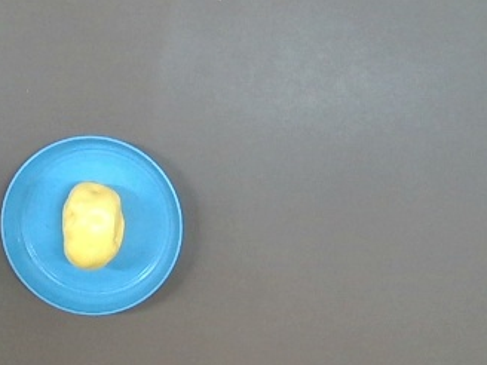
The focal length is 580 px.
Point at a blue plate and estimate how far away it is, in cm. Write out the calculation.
Position in the image: (31, 214)
Endpoints: (2, 225), (181, 225)
Apparent size = 181 - 2 = 179 px
Physical size ≈ 19.7 cm
Depth = focal length × physical size / apparent size = 580 × 19.7 / 179 = 63.8 cm
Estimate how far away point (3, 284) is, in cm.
65.5
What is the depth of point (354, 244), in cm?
64.8
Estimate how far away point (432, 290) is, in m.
0.654
